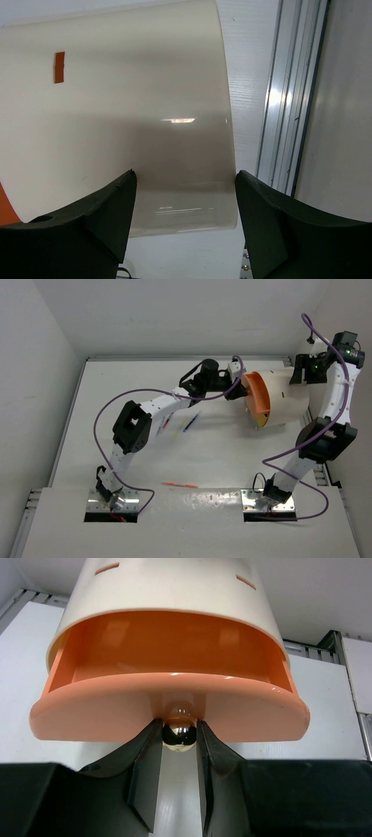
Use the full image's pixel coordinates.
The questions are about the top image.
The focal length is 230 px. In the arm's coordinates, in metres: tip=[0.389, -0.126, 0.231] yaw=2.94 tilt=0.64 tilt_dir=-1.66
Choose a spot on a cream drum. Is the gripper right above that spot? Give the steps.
Cream drum: pixel (116, 104)
Spot straight below the gripper: (186, 175)
Gap right in the image ≈ -0.042 m
Gap up in the image ≈ 0.046 m
Image right, in the arm's axes = (cos(yaw), sin(yaw)) = (cos(2.94), sin(2.94)) = (-0.980, 0.200)
Image up, in the arm's axes = (-sin(yaw), cos(yaw)) = (-0.200, -0.980)
Move = gap right × image right + gap up × image up = -0.042 × (-0.980, 0.200) + 0.046 × (-0.200, -0.980) = (0.032, -0.053) m
Goal = tip + move = (0.389, -0.126) + (0.032, -0.053) = (0.421, -0.179) m
Length of the move = √(0.032² + (-0.053)²) = 0.062 m
Lined up (within 0.02 m)? 0.062 ≥ 0.02, so no
